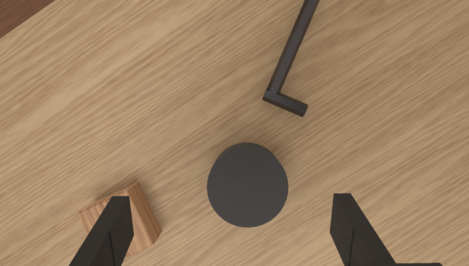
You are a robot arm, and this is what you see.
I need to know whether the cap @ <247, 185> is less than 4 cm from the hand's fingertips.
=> nope
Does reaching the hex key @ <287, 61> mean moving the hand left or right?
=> right
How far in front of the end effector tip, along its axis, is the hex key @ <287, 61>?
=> 11.9 cm
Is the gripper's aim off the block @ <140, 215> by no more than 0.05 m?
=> nope
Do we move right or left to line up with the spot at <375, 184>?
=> right
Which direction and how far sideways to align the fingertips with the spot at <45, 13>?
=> 13.2 cm to the left
